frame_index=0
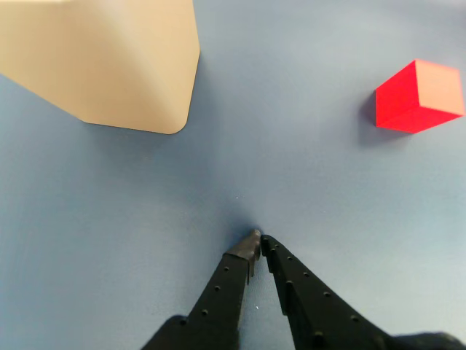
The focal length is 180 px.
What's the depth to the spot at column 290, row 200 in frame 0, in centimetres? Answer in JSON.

{"answer_cm": 13.9}

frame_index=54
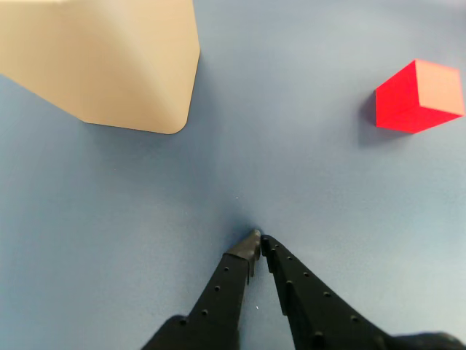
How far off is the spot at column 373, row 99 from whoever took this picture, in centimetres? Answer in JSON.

{"answer_cm": 14.9}

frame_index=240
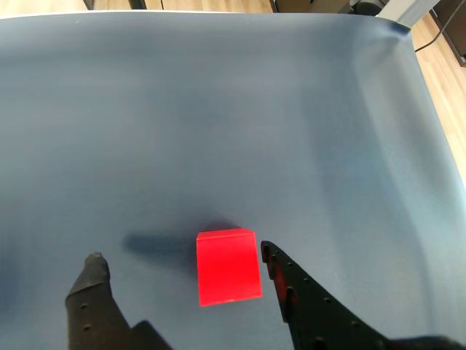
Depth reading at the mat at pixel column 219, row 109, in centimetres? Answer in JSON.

{"answer_cm": 14.8}

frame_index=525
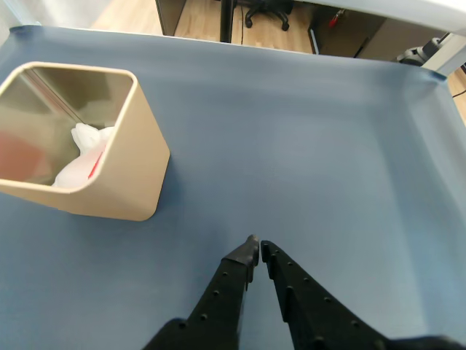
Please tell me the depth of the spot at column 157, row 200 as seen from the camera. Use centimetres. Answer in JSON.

{"answer_cm": 21.4}

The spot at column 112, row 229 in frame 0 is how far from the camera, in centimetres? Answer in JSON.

{"answer_cm": 13.6}

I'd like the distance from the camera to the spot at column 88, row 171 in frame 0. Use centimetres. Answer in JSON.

{"answer_cm": 14.4}

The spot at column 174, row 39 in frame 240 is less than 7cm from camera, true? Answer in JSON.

{"answer": false}

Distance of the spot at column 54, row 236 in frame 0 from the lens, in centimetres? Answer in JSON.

{"answer_cm": 13.6}

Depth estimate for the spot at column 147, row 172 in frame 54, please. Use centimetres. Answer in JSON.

{"answer_cm": 14.0}

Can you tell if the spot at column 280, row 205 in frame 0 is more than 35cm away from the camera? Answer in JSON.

{"answer": false}

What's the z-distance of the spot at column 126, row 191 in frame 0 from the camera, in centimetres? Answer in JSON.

{"answer_cm": 14.1}

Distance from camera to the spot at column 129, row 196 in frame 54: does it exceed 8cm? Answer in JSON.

{"answer": true}

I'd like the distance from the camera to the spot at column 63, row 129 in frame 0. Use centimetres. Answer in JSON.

{"answer_cm": 15.0}

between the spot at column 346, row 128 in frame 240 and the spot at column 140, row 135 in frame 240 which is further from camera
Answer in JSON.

{"answer": "spot at column 346, row 128 in frame 240"}

